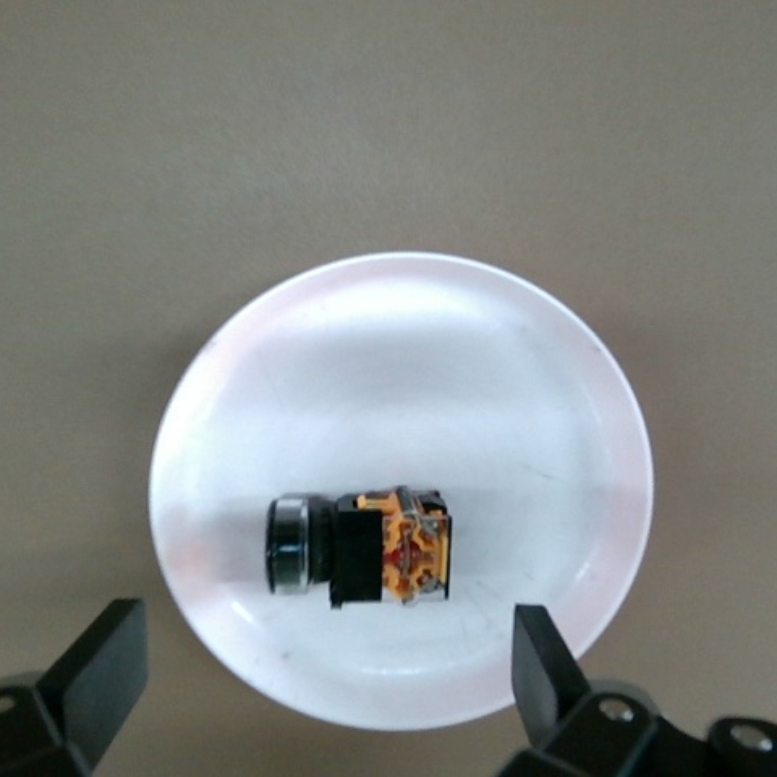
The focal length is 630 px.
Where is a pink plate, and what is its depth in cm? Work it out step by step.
Location: (405, 365)
Opposite edges: (195, 631), (605, 348)
Span in pixels = √((605 − 195)² + (631 − 348)²) = 498 px
Physical span ≈ 18.4 cm
Depth = focal length × physical span / span in pixels = 630 × 18.4 / 498 = 23.3 cm
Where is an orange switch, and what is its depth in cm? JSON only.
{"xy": [365, 546], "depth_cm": 22.0}
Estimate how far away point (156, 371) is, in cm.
23.6
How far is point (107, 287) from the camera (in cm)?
22.9
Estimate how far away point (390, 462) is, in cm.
24.6
